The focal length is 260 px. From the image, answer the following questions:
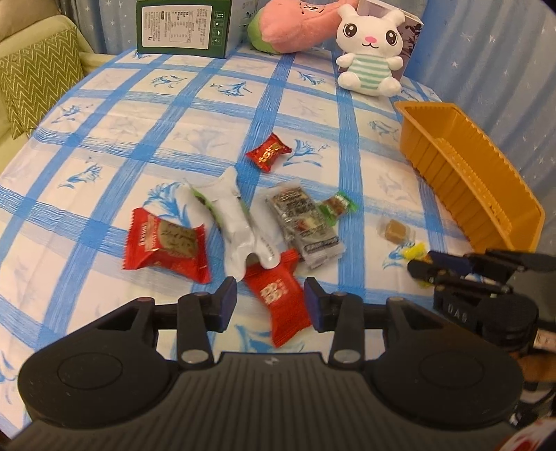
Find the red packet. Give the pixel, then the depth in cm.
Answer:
(276,298), 17.5 cm

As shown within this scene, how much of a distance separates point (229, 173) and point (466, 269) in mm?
245

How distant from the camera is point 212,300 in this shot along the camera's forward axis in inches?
3.89

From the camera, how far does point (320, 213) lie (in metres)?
0.23

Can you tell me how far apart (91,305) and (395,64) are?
54.5 centimetres

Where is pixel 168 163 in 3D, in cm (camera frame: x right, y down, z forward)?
(-11.1, -6.0, 25.8)

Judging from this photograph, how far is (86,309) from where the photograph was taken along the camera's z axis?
16.1cm

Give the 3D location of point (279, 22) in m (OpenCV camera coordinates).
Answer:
(0.015, -0.379, 0.393)

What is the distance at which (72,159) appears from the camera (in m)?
0.24

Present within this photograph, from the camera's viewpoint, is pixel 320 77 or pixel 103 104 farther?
pixel 320 77

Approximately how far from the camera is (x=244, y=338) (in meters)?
0.18

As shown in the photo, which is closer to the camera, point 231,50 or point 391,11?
point 391,11

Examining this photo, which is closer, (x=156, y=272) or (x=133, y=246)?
(x=133, y=246)

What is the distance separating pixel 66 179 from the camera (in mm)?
224

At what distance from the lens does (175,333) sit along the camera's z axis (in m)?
0.17

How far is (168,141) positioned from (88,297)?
0.19m

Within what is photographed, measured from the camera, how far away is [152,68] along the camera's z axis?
37.3 cm

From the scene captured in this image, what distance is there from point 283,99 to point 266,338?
12.87 inches
